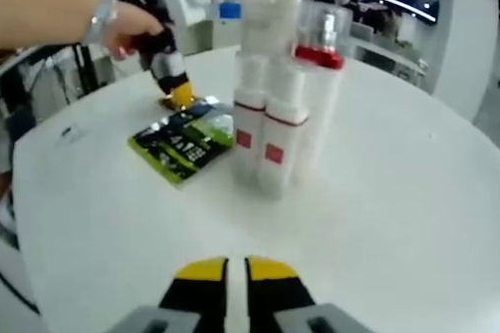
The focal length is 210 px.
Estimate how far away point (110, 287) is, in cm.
12.2
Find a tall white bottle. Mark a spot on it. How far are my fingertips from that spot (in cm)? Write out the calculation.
Where the fingertips would meet: pixel (253, 252), depth ≈ 12.8 cm
Tall white bottle: pixel (286, 111), depth ≈ 13.4 cm
Forward = object depth - fingertip depth = 13.4 - 12.8 = 0.6 cm
Right of the fingertips ≈ 2.2 cm
Down from the fingertips ≈ -9.2 cm
Distance = √(forward² + right² + down²) = √(0.6² + 2.2² + (-9.2)²) = 9.5 cm
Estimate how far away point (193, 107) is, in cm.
32.0
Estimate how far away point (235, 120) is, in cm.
16.9
